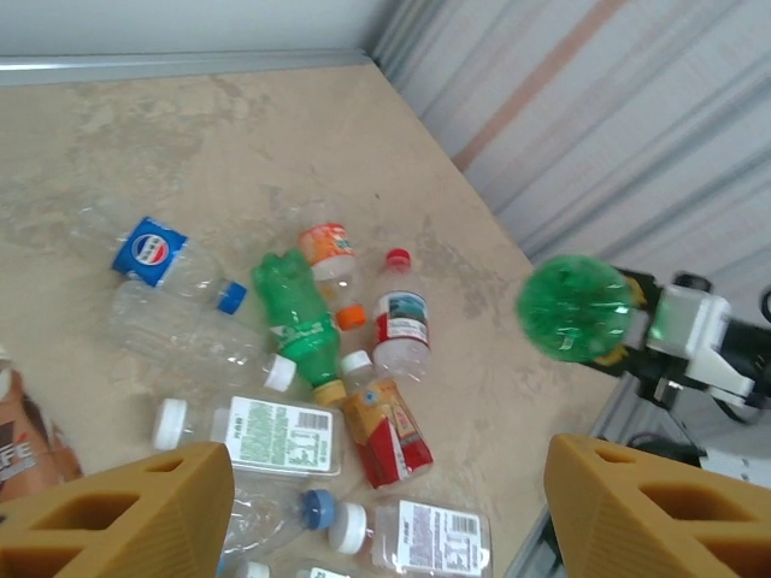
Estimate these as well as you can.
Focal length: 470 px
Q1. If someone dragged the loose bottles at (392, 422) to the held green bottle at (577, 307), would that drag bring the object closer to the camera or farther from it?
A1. Closer

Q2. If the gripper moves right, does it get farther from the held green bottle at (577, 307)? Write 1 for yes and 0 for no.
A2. 0

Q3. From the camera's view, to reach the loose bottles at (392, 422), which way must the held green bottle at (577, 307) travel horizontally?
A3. Left

